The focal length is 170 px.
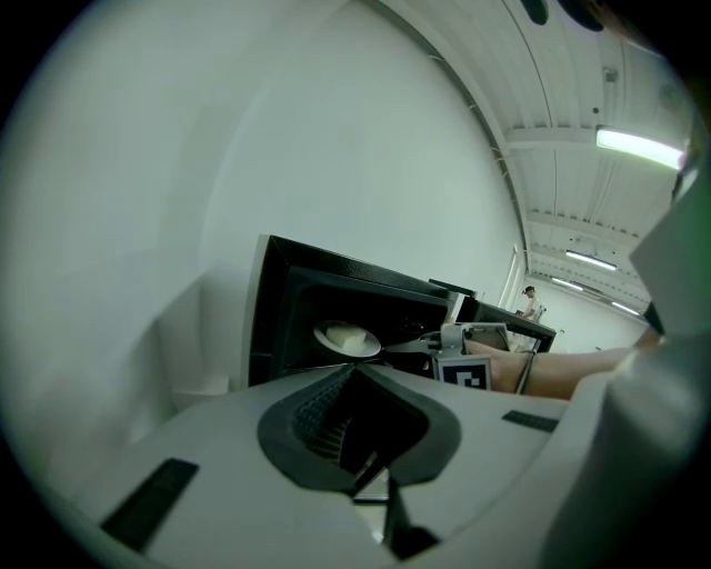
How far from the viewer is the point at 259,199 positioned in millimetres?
474

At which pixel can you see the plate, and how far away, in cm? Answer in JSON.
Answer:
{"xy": [347, 338], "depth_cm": 32.1}

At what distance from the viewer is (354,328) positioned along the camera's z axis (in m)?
0.374

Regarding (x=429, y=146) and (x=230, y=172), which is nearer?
(x=230, y=172)

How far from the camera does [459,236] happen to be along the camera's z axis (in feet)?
3.718

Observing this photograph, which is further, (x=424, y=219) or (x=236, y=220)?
(x=424, y=219)

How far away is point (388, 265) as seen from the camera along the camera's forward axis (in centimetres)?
84.6

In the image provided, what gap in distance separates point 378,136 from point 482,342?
2.838 ft

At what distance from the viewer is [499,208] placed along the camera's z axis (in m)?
1.498

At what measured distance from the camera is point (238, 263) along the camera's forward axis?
0.504 m

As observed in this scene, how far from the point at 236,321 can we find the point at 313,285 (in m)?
0.594

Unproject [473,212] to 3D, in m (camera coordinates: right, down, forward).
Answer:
(0.992, -0.599, 1.180)

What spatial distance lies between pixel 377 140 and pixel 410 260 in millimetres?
634

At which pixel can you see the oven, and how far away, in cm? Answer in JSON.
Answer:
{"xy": [357, 273], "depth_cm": 17.4}

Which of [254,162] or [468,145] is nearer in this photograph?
[254,162]

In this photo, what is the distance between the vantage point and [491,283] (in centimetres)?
183.5

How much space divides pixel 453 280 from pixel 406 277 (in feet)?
4.122

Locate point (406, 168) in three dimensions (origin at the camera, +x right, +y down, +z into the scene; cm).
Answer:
(25.5, -58.8, 73.4)

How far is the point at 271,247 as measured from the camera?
12.1 centimetres
